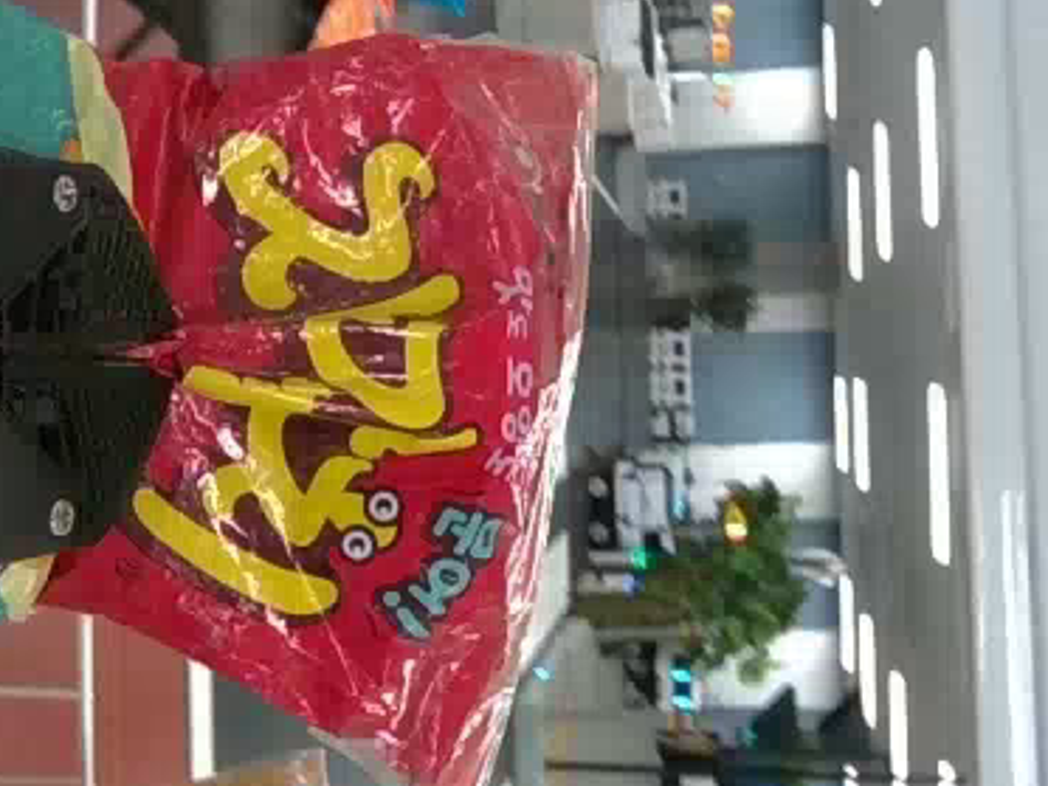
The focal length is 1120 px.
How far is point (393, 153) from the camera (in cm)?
21.0
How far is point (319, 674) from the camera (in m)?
0.210
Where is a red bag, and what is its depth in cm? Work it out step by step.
Location: (367, 212)
Endpoints: (284, 706), (364, 43)
Size in pixels = √((364 - 284)² + (706 - 43)²) = 668 px
Real size ≈ 12.9 cm
Depth = focal length · real size / size in pixels = 1120 · 12.9 / 668 = 21.6 cm
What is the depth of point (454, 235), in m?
0.209
